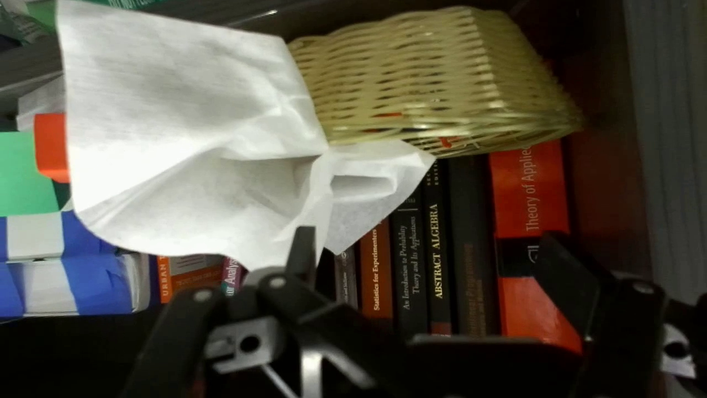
<question>Measured from the camera, is point (404, 246) farther than the wicker basket at pixel (397, 72)?</question>
<answer>yes</answer>
<question>Which is the closer of the two, point (25, 280) or point (332, 307)?</question>
<answer>point (332, 307)</answer>
<question>Not the pixel distance, the real one: how far is point (25, 280) from the wicker basket at pixel (397, 72) in centimetres? Round it.</question>
<answer>45</answer>
